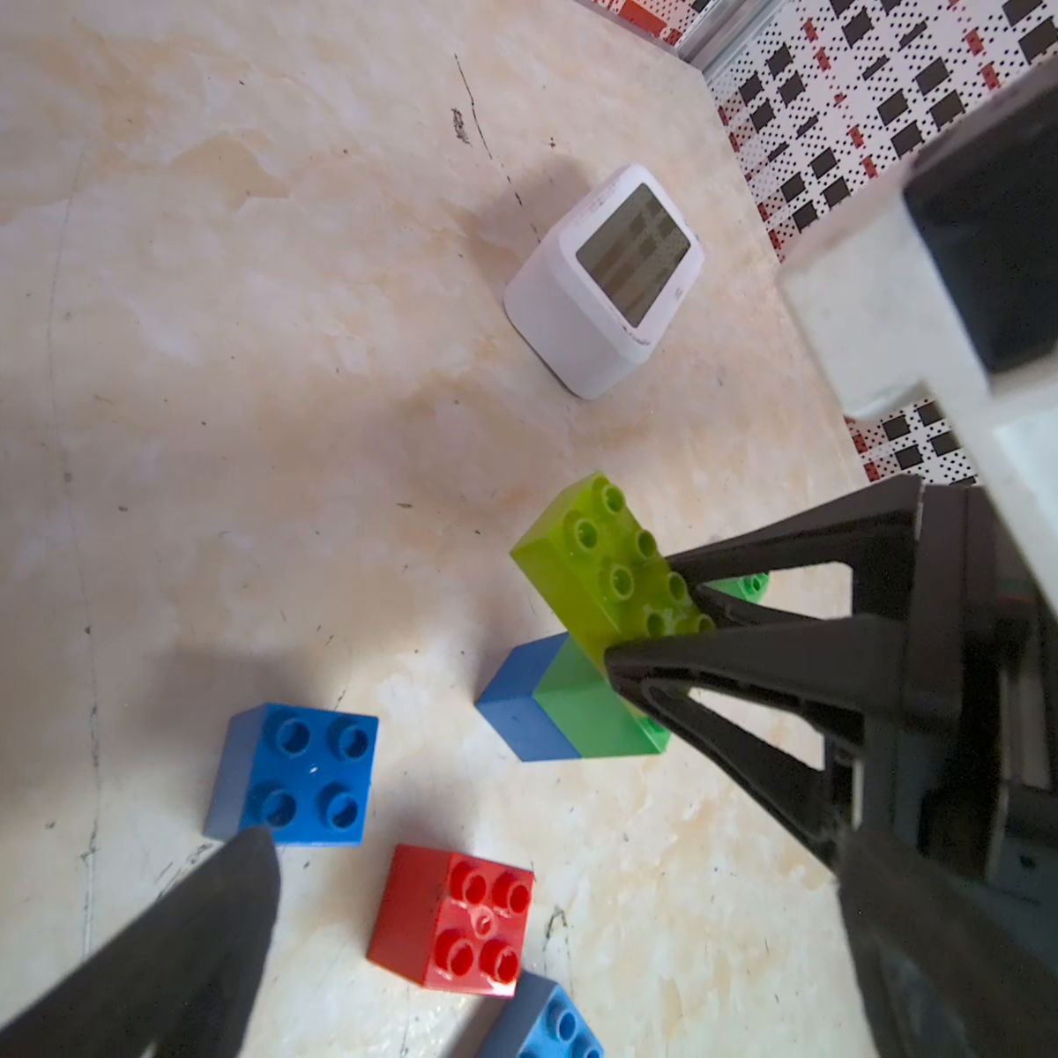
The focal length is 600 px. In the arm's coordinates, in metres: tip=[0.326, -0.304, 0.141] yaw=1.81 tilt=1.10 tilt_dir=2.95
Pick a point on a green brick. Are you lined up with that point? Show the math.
Green brick: at (587, 556)
Where the gripper would land if it went straight down: (345, 857)
Error right in the picture ~ 0.032 m
Error up in the picture ~ 0.068 m
Picture right, in the arm's axes = (cos(yaw), sin(yaw)) = (cos(1.81), sin(1.81)) = (-0.237, 0.972)
Picture up, in the arm's axes = (-sin(yaw), cos(yaw)) = (-0.972, -0.237)
Move = error right * picture right + error up * picture up = 0.032 * (-0.237, 0.972) + 0.068 * (-0.972, -0.237) = (-0.074, 0.015) m
New position = tip + move = (0.326, -0.304) + (-0.074, 0.015) = (0.252, -0.289) m
Distance to move = sqrt((-0.074)**2 + 0.015**2) = 0.076 m
Lined up (within 0.02 m)? 0.076 >= 0.02, so no
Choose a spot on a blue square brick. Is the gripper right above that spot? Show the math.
Blue square brick: at (540, 1026)
Where the gripper would land if it went straight down: (345, 857)
Error right in the picture ~ 0.083 m
Error up in the picture ~ -0.047 m
Picture right, in the arm's axes = (cos(yaw), sin(yaw)) = (cos(1.81), sin(1.81)) = (-0.237, 0.972)
Picture up, in the arm's axes = (-sin(yaw), cos(yaw)) = (-0.972, -0.237)
Move = error right * picture right + error up * picture up = 0.083 * (-0.237, 0.972) + (-0.047) * (-0.972, -0.237) = (0.026, 0.092) m
New position = tip + move = (0.326, -0.304) + (0.026, 0.092) = (0.352, -0.212) m
Distance to move = sqrt(0.026**2 + 0.092**2) = 0.096 m
Lined up (within 0.02 m)? 0.096 >= 0.02, so no
